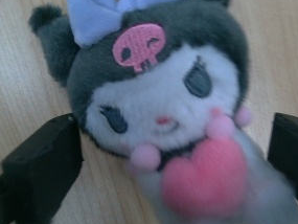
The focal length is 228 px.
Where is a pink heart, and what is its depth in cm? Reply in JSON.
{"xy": [205, 180], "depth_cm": 6.4}
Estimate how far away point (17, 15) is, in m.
0.122
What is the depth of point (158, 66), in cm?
6.9
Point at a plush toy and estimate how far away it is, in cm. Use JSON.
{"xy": [162, 106], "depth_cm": 6.9}
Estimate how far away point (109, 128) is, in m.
0.073
